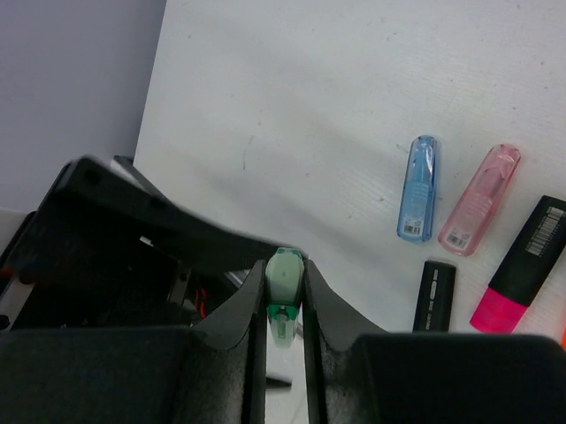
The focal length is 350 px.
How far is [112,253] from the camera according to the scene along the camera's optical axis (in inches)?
6.56

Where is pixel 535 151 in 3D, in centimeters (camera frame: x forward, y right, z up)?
(23.5, 16.8, 4.5)

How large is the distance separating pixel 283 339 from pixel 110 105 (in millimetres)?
587

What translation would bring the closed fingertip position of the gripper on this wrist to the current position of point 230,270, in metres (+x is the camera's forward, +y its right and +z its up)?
(0.037, -0.030, -0.011)

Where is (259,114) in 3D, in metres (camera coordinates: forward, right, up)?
(0.401, -0.035, 0.119)

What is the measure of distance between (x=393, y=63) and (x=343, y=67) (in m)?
0.050

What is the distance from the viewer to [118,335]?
3.4cm

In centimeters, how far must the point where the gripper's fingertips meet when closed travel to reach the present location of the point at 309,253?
21.8

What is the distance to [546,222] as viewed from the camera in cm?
22.3

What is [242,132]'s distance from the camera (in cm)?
42.1

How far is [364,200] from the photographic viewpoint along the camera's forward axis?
1.050 feet

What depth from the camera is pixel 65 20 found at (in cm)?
48.4

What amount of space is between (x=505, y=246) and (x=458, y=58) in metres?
0.146

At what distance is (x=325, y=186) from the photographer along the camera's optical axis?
347 mm

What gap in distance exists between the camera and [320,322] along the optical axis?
0.082 metres

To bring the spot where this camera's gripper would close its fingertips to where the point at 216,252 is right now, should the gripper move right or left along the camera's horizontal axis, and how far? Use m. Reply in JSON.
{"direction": "left", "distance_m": 0.036}

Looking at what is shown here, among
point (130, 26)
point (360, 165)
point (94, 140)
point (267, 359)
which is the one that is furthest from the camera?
point (94, 140)

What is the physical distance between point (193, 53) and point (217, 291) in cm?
32.5

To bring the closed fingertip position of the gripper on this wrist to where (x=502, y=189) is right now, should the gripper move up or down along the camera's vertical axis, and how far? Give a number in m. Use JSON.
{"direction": "up", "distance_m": 0.038}

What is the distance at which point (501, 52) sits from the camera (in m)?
0.244

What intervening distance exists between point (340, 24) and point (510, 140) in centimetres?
18.7

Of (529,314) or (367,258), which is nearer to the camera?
(529,314)

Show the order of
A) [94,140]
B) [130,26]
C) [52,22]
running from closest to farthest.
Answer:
1. [52,22]
2. [130,26]
3. [94,140]

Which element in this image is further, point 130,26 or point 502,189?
point 130,26

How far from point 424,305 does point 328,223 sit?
0.118 meters

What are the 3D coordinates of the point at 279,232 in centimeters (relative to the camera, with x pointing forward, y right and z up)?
(39.1, -1.2, -1.7)
